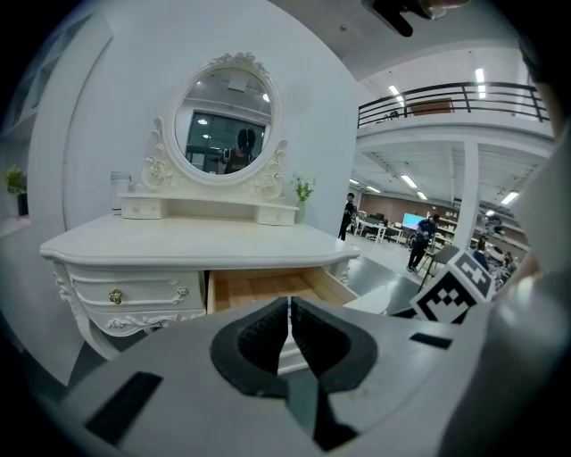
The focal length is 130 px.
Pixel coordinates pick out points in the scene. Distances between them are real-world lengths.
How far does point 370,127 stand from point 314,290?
335.3cm

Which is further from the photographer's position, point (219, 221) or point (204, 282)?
point (219, 221)

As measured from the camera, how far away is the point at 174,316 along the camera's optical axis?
228 millimetres

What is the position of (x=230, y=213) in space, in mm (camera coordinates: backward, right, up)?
(-564, -243, 66)

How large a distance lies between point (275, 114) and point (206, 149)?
0.378 meters

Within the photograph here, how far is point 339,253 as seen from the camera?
37.6 cm

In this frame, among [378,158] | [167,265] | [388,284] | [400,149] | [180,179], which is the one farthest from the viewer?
[378,158]

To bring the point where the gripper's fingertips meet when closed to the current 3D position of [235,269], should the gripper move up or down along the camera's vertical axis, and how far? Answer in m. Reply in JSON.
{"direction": "down", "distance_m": 0.030}

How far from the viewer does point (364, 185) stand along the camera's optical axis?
4.267 meters

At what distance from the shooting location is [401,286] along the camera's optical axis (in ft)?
5.416

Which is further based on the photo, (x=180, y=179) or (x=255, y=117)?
(x=255, y=117)

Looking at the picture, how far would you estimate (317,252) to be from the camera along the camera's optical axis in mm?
350

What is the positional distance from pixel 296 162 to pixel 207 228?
22.34 inches

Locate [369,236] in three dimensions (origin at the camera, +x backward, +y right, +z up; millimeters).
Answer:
(-5095, 3531, -308)

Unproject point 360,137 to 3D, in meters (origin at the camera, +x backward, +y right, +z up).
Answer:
(-2.418, 1.671, 2.029)

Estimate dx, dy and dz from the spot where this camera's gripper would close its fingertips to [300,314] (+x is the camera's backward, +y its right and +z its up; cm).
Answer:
(2.3, 0.2, -0.9)

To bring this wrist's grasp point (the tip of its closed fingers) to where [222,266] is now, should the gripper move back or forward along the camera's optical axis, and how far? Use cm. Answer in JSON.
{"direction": "forward", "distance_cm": 13.5}

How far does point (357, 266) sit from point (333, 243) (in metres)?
2.220

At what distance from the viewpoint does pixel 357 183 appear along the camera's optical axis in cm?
428.9

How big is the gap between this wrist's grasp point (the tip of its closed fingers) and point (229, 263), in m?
0.183

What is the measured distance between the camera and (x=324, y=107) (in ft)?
2.194

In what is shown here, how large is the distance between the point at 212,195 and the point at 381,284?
92.18 inches

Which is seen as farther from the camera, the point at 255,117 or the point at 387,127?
the point at 387,127

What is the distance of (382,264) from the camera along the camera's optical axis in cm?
241.1

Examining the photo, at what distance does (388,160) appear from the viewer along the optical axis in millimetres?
2801

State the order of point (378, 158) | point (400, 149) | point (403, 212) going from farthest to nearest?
point (403, 212), point (378, 158), point (400, 149)

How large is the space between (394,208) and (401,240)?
1.331m
